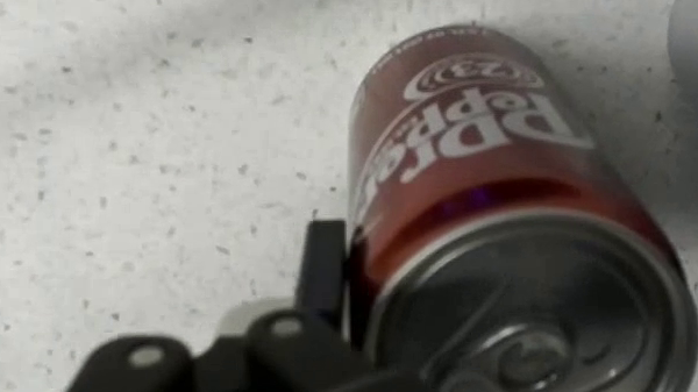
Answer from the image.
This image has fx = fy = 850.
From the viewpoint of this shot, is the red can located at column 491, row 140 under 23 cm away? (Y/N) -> Y
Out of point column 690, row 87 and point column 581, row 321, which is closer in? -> point column 581, row 321
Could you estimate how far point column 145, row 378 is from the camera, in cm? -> 10.9
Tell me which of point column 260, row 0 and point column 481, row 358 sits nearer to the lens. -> point column 481, row 358
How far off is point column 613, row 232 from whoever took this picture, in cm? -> 13.0
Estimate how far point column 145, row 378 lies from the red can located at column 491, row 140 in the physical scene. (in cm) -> 7.3
